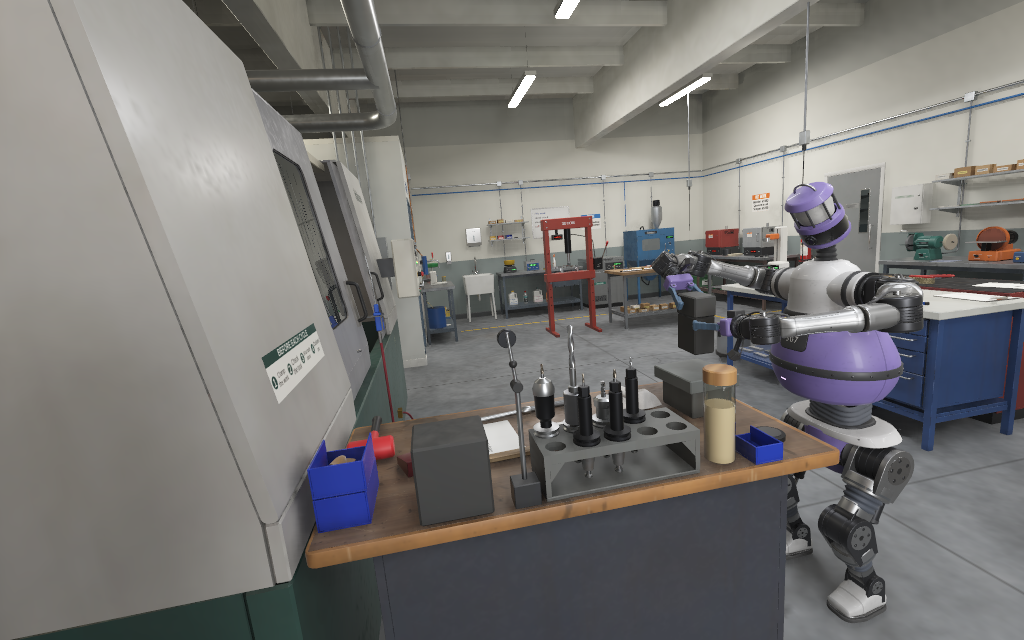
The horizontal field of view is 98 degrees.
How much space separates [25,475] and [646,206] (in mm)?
9672

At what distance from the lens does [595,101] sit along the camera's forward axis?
25.006ft

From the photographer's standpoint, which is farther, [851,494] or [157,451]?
[851,494]

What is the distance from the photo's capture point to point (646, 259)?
28.708 ft

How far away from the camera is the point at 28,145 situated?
0.676 metres

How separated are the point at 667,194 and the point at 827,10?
397.7 centimetres

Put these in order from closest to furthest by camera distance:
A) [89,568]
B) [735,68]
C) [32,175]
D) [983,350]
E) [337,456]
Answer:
[32,175] < [89,568] < [337,456] < [983,350] < [735,68]

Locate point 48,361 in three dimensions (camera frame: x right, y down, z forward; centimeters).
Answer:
(-75.7, 6.8, 72.6)

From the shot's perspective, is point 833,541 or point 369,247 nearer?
point 833,541

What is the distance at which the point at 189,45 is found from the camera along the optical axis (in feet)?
3.414

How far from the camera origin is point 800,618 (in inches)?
64.53

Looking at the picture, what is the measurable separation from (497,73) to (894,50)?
17.220 feet

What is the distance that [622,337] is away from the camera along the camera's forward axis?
20.375 feet

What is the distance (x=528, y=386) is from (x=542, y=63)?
4658 millimetres

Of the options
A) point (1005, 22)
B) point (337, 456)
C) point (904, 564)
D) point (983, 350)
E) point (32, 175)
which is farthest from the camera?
point (1005, 22)

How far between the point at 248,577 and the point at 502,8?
18.772 feet

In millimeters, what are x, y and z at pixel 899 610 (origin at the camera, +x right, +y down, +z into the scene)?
(1428, 1071, 1637)

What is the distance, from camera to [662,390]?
5.266 ft

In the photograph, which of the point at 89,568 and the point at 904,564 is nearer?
the point at 89,568

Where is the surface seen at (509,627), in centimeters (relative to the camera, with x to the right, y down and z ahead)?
(-0.6, 72.8, 105.2)

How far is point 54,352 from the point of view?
726mm

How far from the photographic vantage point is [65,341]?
2.383 feet

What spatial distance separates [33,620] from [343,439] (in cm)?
72.6
